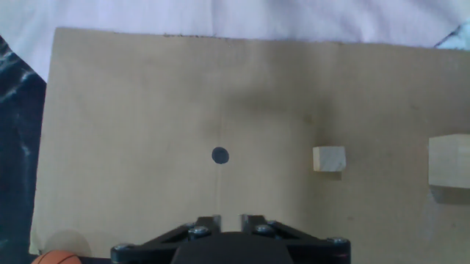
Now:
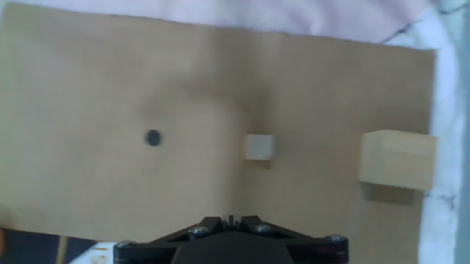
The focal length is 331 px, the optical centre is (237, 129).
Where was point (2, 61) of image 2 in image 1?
[54, 89]
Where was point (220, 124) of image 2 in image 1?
[283, 138]
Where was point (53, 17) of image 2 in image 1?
[104, 42]
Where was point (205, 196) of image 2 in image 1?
[274, 212]
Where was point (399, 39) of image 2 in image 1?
[451, 42]
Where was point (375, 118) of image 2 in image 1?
[437, 121]
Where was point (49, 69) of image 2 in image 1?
[105, 94]
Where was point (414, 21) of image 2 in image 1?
[464, 23]
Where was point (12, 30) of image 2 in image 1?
[62, 57]
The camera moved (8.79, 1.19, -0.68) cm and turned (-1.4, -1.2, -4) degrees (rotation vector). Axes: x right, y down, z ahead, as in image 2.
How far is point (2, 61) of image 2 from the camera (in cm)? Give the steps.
In image 1: (54, 89)
Lens distortion: small
With the camera's turn undone = (54, 89) rotated by (1.4, 1.2, 4) degrees = (66, 69)
Shift in x = 66 − 2 = 64 px
Pixels from centre = 66 − 237 = -171 px
Depth = (focal length × move right − pixels from centre × move ahead) / shift = (331 × 8.79 − (-171) × (-0.68)) / 64 = (2909.49 − 116.28) / 64 = 2793.21 / 64 = 43.6 cm
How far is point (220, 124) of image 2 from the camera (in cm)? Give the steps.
In image 1: (283, 138)
Lens distortion: small
With the camera's turn undone = (283, 138) rotated by (1.4, 1.2, 4) degrees = (290, 133)
Shift in x = 290 − 220 = 70 px
Pixels from centre = 290 − 237 = 53 px
Depth = (focal length × move right − pixels from centre × move ahead) / shift = (331 × 8.79 − 53 × (-0.68)) / 70 = (2909.49 − (-36.04)) / 70 = 2945.53 / 70 = 42.1 cm
